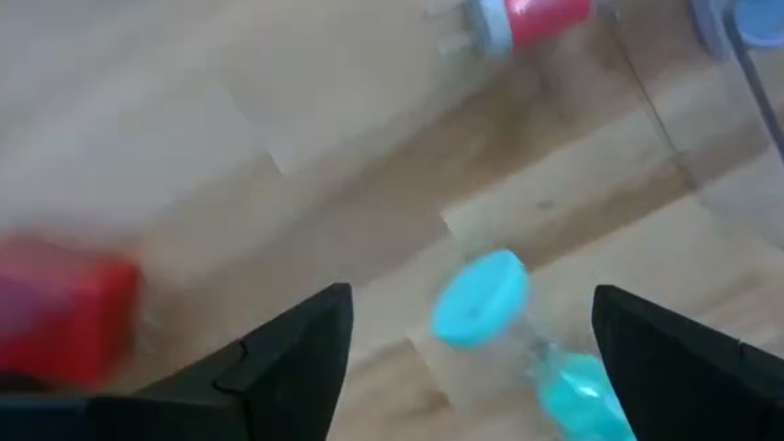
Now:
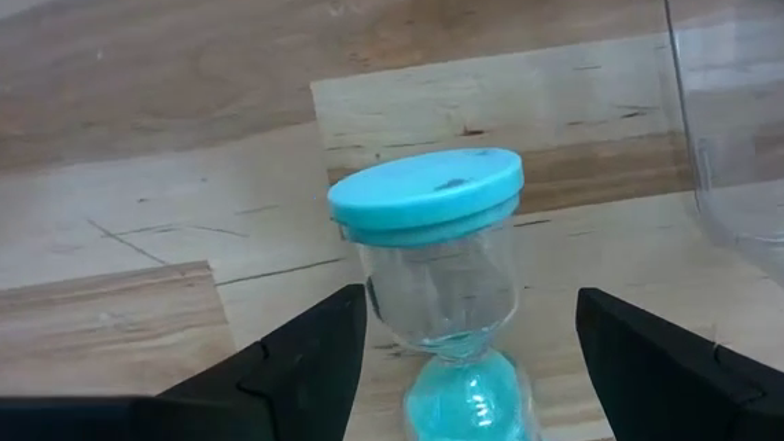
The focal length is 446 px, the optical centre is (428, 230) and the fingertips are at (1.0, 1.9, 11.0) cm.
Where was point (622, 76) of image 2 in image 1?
[629, 138]
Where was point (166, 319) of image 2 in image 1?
[392, 379]
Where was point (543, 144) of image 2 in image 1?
[591, 197]
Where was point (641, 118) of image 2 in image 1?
[652, 157]
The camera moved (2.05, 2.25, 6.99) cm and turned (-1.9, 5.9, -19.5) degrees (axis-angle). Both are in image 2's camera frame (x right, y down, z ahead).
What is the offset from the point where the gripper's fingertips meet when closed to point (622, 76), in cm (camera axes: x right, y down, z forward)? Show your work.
In image 1: (629, 138)
Lens distortion: small
With the camera's turn undone = (629, 138) rotated by (1.9, -5.9, 19.5) degrees = (598, 189)
Disparity in y = 189 - 76 = 113 px
Pixels from centre = 189 - 230 = -41 px
Depth = (focal length · move down - pixels from centre · move ahead) / disparity = (446 · 2.25 - (-41) · 6.99) / 113 = (1003.5 - (-286.59)) / 113 = 1290.09 / 113 = 11.4 cm
Right of the camera = (x - centre x) · depth / focal length = (622 - 428) · 11.4 / 446 = 5.0 cm
Down from the camera = (y - centre y) · depth / focal length = (76 - 230) · 11.4 / 446 = -3.9 cm
From the fingertips = (right, down, depth) - fingertips = (5.0, -3.9, 11.4) - (1.0, 1.9, 11.0) = (4.0, -5.8, 0.4) cm
Between the fingers? no
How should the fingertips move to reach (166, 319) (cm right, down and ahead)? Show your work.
In image 1: (392, 379)
Lens distortion: small
With the camera's turn undone = (392, 379) rotated by (1.9, -5.9, 19.5) degrees = (301, 337)
Disparity in x = 301 - 166 = 135 px
Pixels from centre = 301 - 428 = -127 px
Depth = (focal length · move right - pixels from centre · move ahead) / disparity = (446 · 2.05 - (-127) · 6.99) / 135 = (914.3 - (-887.73)) / 135 = 1802.03 / 135 = 13.3 cm
Right of the camera = (x - centre x) · depth / focal length = (166 - 428) · 13.3 / 446 = -7.8 cm
Down from the camera = (y - centre y) · depth / focal length = (319 - 230) · 13.3 / 446 = 2.7 cm
From the fingertips = (right, down, depth) - fingertips = (-7.8, 2.7, 13.3) - (1.0, 1.9, 11.0) = (-8.8, 0.8, 2.3) cm
Between the fingers? no
